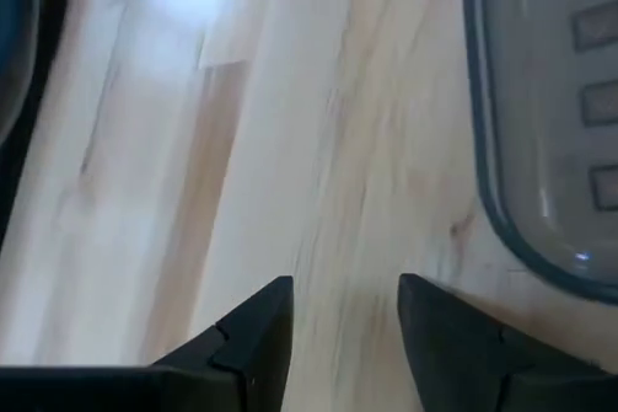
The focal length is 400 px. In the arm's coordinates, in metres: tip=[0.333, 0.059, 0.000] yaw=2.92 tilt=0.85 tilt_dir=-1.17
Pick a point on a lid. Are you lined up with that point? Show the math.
Lid: pixel (586, 65)
Going straight down, the gripper lands at: (366, 298)
Gap right in the image ≈ 0.064 m
Gap up in the image ≈ 0.050 m
Image right, in the arm's axes = (cos(yaw), sin(yaw)) = (cos(2.92), sin(2.92)) = (-0.976, 0.220)
Image up, in the arm's axes = (-sin(yaw), cos(yaw)) = (-0.220, -0.976)
Move = gap right · image right + gap up · image up = 0.064 · (-0.976, 0.220) + 0.050 · (-0.220, -0.976) = (-0.073, -0.035) m
New position = tip + move = (0.333, 0.059) + (-0.073, -0.035) = (0.260, 0.024) m
Distance to move = √((-0.073)² + (-0.035)²) = 0.081 m
Lined up (within 0.02 m)? 0.081 ≥ 0.02, so no
